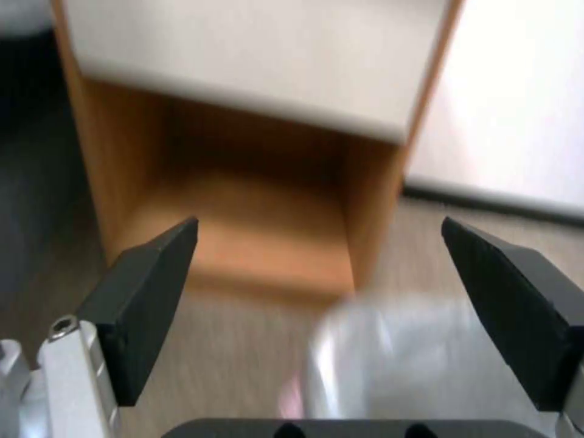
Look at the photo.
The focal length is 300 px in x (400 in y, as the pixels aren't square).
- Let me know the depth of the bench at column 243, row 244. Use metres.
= 0.489
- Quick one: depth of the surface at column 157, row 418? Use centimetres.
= 37.5
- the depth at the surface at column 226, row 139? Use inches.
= 25.9
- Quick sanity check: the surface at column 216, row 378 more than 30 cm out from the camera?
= yes
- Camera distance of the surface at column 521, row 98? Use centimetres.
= 65.7
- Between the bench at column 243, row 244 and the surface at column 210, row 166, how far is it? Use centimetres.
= 17.1
